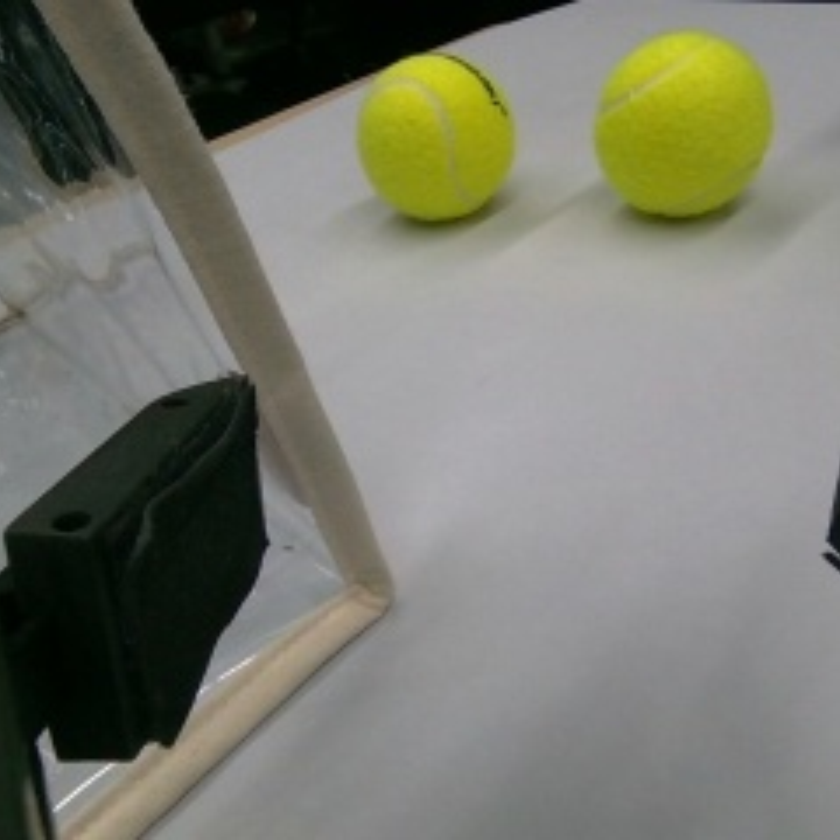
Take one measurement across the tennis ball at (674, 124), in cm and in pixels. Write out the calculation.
Actual size ≈ 6.3 cm
Edges: (596, 124), (771, 124)
Size in the image = 771 - 596 = 175 px
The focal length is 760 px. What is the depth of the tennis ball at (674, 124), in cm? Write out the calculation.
Distance from the camera = focal length * actual size / size in the image = 760 * 6.3 / 175 = 27.4 cm
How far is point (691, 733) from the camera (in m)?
0.140
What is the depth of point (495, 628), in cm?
16.4
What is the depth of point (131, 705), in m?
0.072
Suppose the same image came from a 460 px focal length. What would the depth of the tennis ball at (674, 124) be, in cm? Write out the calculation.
Distance from the camera = focal length * actual size / size in the image = 460 * 6.3 / 175 = 16.6 cm
